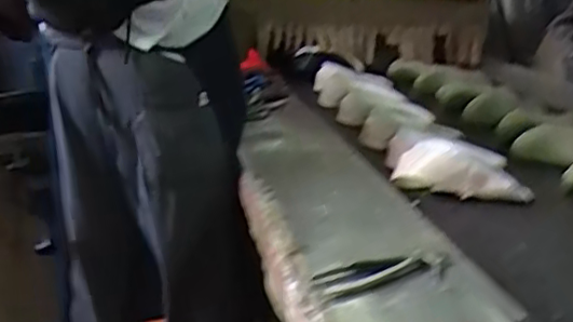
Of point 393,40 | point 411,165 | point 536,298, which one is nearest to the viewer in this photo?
point 536,298

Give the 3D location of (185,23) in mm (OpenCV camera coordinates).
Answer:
(-180, -245, 1205)

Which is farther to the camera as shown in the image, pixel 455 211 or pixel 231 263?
pixel 231 263

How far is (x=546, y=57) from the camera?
264.3cm

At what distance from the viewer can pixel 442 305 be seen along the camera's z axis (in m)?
0.774

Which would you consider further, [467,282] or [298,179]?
[298,179]

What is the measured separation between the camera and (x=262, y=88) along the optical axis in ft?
5.919

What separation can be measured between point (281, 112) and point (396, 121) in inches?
11.24

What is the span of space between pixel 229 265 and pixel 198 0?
0.574 metres

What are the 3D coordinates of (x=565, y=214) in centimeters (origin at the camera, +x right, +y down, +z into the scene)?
(51.1, 9.8, 124.4)

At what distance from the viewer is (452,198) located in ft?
4.041

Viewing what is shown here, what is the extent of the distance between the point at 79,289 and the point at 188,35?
520 mm

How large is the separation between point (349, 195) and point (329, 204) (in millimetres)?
47

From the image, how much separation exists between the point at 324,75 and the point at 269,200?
1098 millimetres

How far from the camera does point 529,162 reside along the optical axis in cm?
143.4

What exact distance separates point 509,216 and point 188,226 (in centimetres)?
60.2

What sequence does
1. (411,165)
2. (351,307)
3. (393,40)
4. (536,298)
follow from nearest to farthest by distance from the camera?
(351,307) < (536,298) < (411,165) < (393,40)

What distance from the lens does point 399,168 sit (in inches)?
49.86

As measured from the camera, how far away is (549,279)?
942 millimetres

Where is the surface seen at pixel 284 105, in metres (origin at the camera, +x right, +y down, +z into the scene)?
(-0.005, -0.140, 1.705)

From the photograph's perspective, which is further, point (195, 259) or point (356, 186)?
point (195, 259)

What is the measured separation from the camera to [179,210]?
1.262m

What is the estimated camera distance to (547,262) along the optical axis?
1023mm
